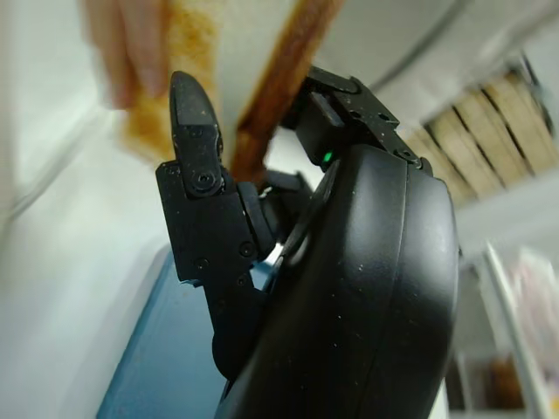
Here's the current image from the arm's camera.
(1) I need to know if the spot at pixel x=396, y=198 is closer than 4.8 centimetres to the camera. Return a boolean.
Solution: False
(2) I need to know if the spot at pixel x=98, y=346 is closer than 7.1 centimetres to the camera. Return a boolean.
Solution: False
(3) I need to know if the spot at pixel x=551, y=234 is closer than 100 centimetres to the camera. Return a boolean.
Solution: False
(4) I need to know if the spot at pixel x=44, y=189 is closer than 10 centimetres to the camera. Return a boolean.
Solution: False
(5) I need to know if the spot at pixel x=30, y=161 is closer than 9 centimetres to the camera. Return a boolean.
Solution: False
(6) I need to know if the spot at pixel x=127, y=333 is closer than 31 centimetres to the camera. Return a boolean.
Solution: True
